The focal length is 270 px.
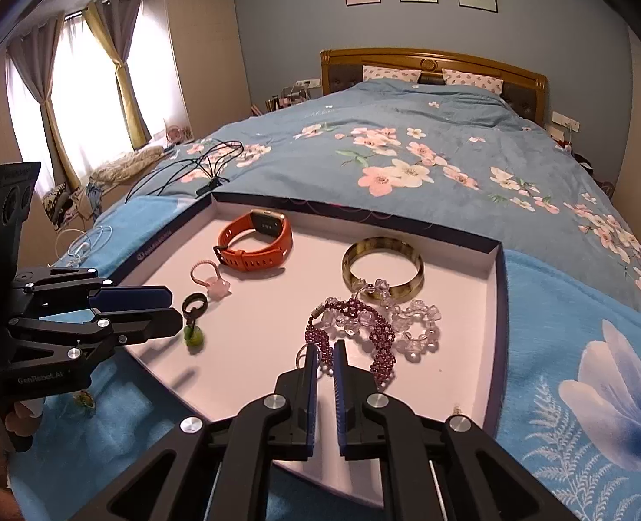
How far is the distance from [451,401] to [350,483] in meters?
0.069

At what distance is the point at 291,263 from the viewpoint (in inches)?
8.52

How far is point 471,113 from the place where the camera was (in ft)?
3.689

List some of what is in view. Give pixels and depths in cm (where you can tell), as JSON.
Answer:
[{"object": "brown bangle", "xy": [383, 262]}, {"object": "black cord", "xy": [194, 338]}, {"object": "small green trinket", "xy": [85, 399]}, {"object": "orange watch", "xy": [257, 241], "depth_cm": 24.6}, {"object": "black ring", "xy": [194, 306]}, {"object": "thin silver ring", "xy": [302, 358]}]

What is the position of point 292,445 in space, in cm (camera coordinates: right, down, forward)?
(-0.8, 5.1, 6.1)

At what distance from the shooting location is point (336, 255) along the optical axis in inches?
8.54

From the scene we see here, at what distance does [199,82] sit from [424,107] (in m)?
1.982

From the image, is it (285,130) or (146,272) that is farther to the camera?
(285,130)

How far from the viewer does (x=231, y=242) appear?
0.251 meters

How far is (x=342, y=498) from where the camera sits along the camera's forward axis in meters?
0.087

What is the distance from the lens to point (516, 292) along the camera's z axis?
6.39 inches

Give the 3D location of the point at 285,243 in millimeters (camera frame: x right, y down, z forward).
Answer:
(-28, -14, 220)

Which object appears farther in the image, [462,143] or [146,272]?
[462,143]

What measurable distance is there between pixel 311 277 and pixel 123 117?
104.51 inches

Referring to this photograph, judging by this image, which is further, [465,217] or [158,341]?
[465,217]

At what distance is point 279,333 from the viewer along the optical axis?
16.6 centimetres

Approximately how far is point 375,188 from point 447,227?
25.4 cm

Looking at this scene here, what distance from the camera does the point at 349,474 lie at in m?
0.096
